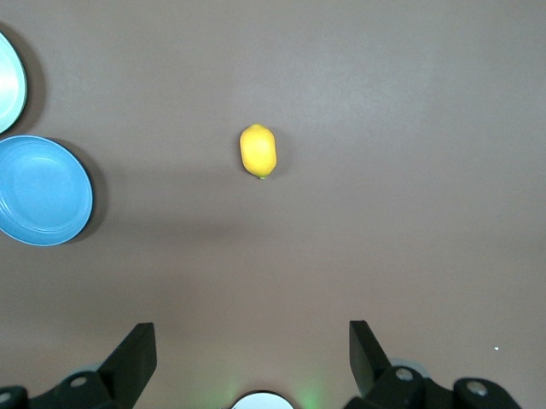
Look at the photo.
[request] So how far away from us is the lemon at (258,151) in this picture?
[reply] 52.4 centimeters
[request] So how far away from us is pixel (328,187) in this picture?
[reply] 59.2 centimeters
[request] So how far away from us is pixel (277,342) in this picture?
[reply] 66.0 centimeters
